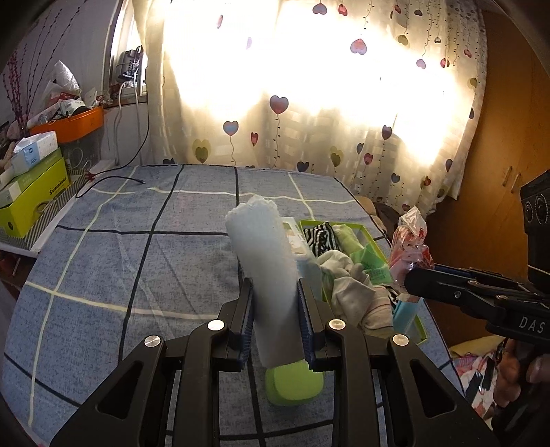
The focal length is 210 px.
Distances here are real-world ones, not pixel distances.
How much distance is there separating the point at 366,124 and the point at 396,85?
0.23m

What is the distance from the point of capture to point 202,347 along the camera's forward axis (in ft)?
0.21

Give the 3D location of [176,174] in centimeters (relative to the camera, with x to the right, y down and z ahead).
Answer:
(-26.5, -15.4, 52.0)

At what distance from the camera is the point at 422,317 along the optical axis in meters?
0.29

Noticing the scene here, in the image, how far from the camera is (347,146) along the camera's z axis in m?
0.68

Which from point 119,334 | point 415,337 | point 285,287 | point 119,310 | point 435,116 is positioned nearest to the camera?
point 285,287

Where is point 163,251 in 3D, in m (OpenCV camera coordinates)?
(-0.183, 0.035, 0.319)

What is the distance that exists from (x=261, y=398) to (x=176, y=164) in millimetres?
633

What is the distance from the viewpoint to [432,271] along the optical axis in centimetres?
10.6

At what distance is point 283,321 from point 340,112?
28.82 inches

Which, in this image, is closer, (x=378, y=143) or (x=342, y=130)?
(x=342, y=130)

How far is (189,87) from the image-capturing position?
1.569 ft

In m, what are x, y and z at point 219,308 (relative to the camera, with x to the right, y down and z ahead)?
(-0.072, 0.104, 0.262)

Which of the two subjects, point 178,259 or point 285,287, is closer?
point 285,287

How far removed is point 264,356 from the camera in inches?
4.19

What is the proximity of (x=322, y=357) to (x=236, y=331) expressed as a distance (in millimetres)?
34

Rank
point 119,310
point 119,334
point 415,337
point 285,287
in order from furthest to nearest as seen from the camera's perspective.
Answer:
point 415,337 → point 119,310 → point 119,334 → point 285,287

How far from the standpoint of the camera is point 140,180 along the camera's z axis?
476 mm

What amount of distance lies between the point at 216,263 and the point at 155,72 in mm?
531

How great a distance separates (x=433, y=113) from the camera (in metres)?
0.60

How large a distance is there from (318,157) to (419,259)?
677 millimetres

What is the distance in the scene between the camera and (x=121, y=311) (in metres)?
0.22

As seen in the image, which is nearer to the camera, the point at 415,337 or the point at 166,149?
the point at 415,337
